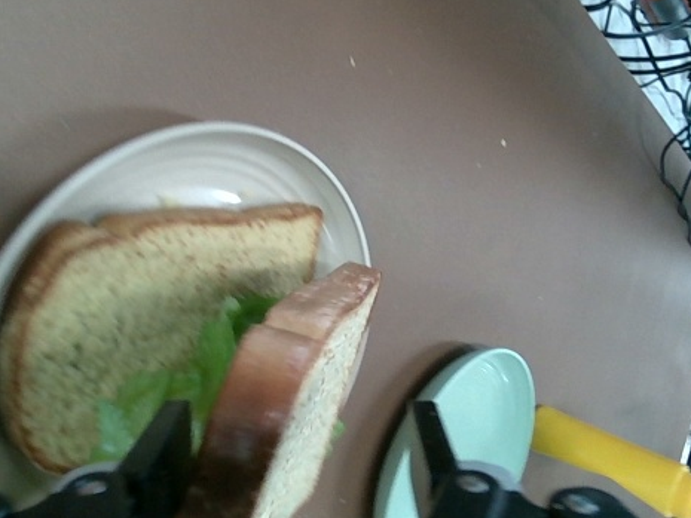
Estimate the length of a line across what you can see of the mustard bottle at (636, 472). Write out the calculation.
Real size ~ 3.6 cm
Edge pixels: (628, 489), (648, 450)
Size in pixels = sqrt((648 - 628)**2 + (489 - 450)**2) = 44 px
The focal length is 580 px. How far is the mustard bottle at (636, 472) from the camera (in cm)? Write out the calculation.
Distance = focal length * real size / size in pixels = 580 * 3.6 / 44 = 47.5 cm
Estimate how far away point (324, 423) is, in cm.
21.7
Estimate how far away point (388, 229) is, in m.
0.37
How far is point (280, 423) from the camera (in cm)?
13.6
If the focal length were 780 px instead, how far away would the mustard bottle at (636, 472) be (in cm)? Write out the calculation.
Distance = focal length * real size / size in pixels = 780 * 3.6 / 44 = 63.8 cm
